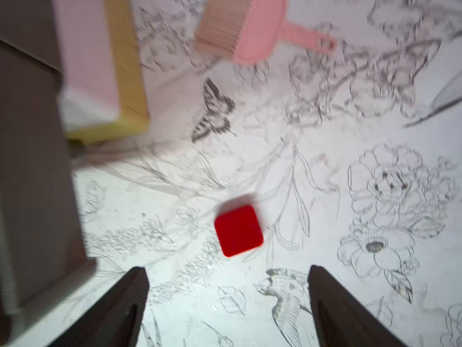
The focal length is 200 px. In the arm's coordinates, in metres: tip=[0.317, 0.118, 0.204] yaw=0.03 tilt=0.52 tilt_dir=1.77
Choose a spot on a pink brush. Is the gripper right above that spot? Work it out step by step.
Pink brush: pixel (243, 25)
Spot straight below the gripper: (241, 211)
Offset right in the image ≈ 0.002 m
Offset up in the image ≈ 0.244 m
Image right, in the arm's axes = (cos(yaw), sin(yaw)) = (cos(0.03), sin(0.03)) = (1.000, 0.030)
Image up, in the arm's axes = (-sin(yaw), cos(yaw)) = (-0.030, 1.000)
Move = offset right · image right + offset up · image up = 0.002 · (1.000, 0.030) + 0.244 · (-0.030, 1.000) = (-0.005, 0.244) m
New position = tip + move = (0.317, 0.118) + (-0.005, 0.244) = (0.312, 0.362) m
Distance to move = √((-0.005)² + 0.244²) = 0.244 m
Lined up (within 0.02 m)? 0.244 ≥ 0.02, so no
